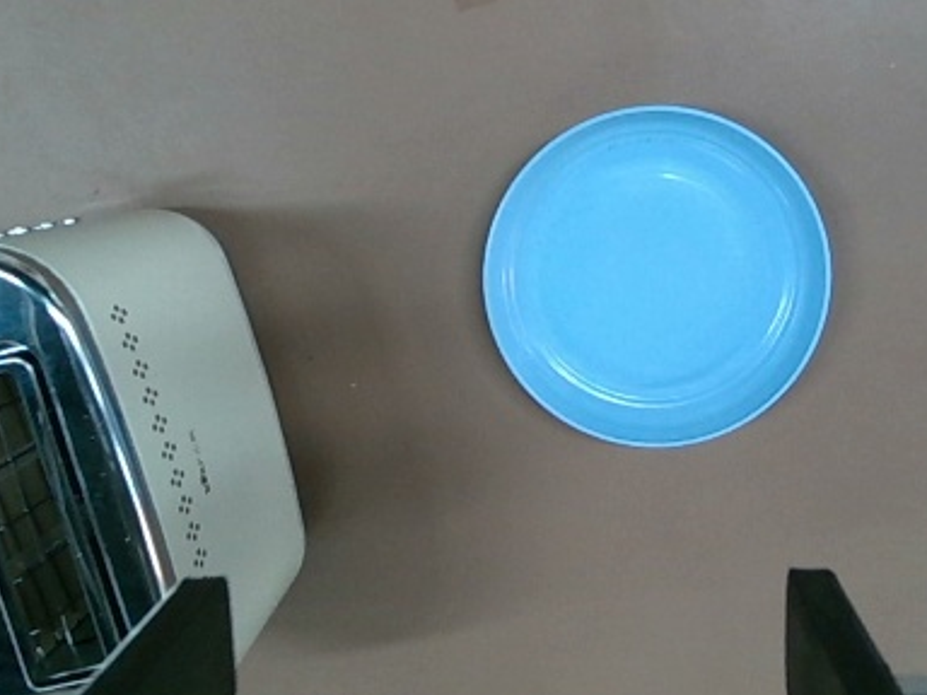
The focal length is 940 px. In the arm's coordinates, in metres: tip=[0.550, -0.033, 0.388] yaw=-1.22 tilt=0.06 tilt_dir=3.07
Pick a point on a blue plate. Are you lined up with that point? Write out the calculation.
Blue plate: pixel (655, 271)
Where the gripper would land: (573, 253)
Gap right in the picture ≈ 0.048 m
Gap up in the picture ≈ -0.012 m
Picture right, in the arm's axes = (cos(yaw), sin(yaw)) = (cos(-1.22), sin(-1.22)) = (0.344, -0.939)
Picture up, in the arm's axes = (-sin(yaw), cos(yaw)) = (0.939, 0.344)
Move = gap right × picture right + gap up × picture up = 0.048 × (0.344, -0.939) + (-0.012) × (0.939, 0.344) = (0.005, -0.049) m
Target = tip + move = (0.550, -0.033) + (0.005, -0.049) = (0.555, -0.082) m
Length of the move = √(0.005² + (-0.049)²) = 0.049 m
Lined up (within 0.02 m)? 0.049 ≥ 0.02, so no
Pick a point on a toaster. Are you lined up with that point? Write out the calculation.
Toaster: pixel (71, 372)
Where the gripper would land: (573, 253)
Gap right in the picture ≈ -0.203 m
Gap up in the picture ≈ -0.019 m
Picture right, in the arm's axes = (cos(yaw), sin(yaw)) = (cos(-1.22), sin(-1.22)) = (0.344, -0.939)
Picture up, in the arm's axes = (-sin(yaw), cos(yaw)) = (0.939, 0.344)
Move = gap right × picture right + gap up × picture up = -0.203 × (0.344, -0.939) + (-0.019) × (0.939, 0.344) = (-0.088, 0.184) m
Target = tip + move = (0.550, -0.033) + (-0.088, 0.184) = (0.462, 0.151) m
Length of the move = √((-0.088)² + 0.184²) = 0.204 m
Lined up (within 0.02 m)? 0.204 ≥ 0.02, so no
